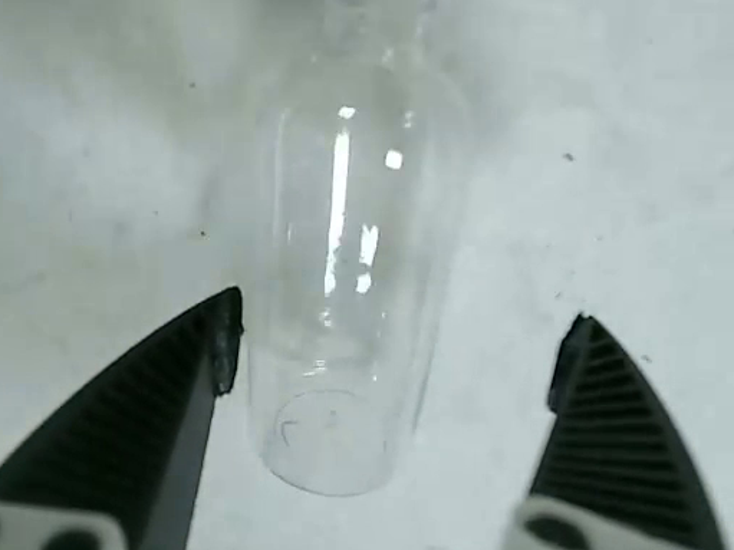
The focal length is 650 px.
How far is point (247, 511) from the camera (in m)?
0.21
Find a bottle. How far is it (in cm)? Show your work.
Location: (367, 144)
Opposite edges: (264, 212), (451, 243)
Size in pixels = √((451 - 264)² + (243 - 212)²) = 190 px
Real size ≈ 4.7 cm
Depth = focal length × real size / size in pixels = 650 × 4.7 / 190 = 16.1 cm
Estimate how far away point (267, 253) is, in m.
0.17
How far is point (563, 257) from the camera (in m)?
0.16
